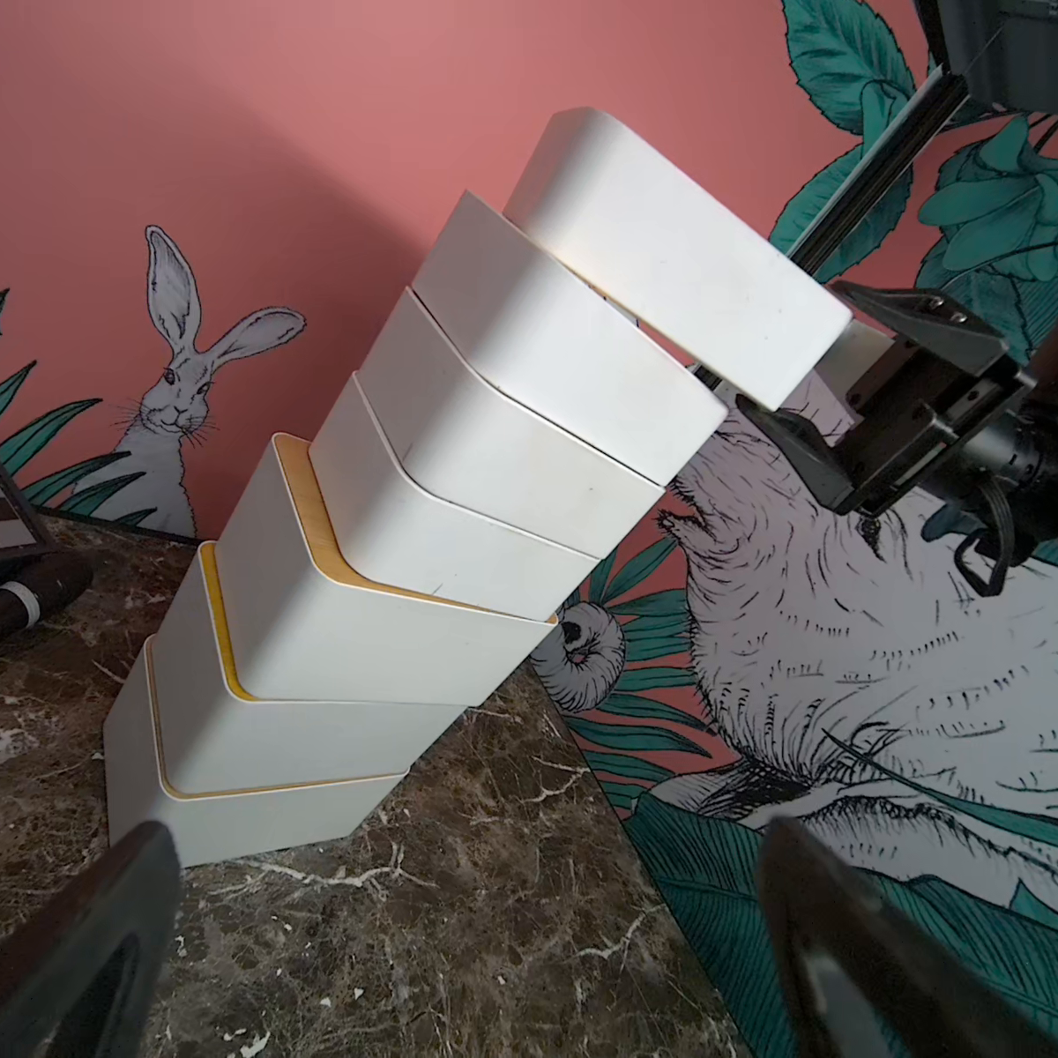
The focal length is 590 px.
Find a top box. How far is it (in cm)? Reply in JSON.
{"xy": [613, 211], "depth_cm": 26.2}
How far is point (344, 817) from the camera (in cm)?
50.6
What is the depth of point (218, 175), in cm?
53.0
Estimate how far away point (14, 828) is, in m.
0.394
